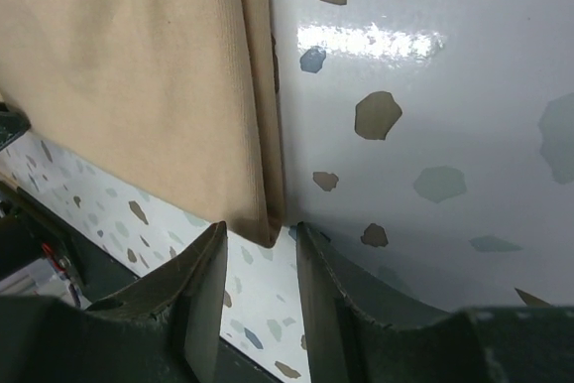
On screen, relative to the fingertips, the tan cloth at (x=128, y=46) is higher.
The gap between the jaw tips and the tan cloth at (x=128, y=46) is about 9.2 cm.
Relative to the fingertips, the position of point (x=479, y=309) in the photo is lower.
